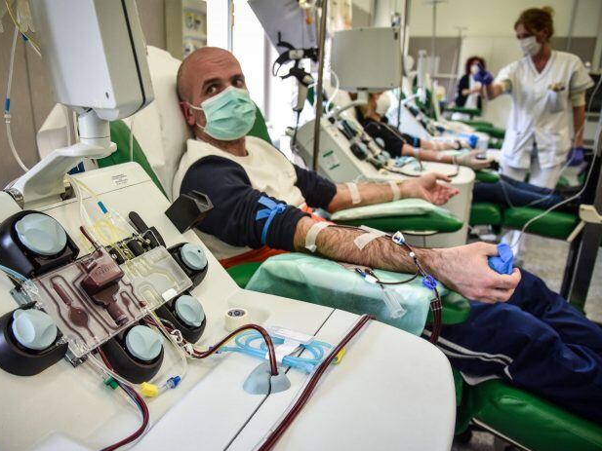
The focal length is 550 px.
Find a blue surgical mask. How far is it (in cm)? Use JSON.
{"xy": [227, 114], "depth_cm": 117.6}
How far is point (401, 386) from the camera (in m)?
0.64
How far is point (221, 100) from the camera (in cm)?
117.8
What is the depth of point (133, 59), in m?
0.68
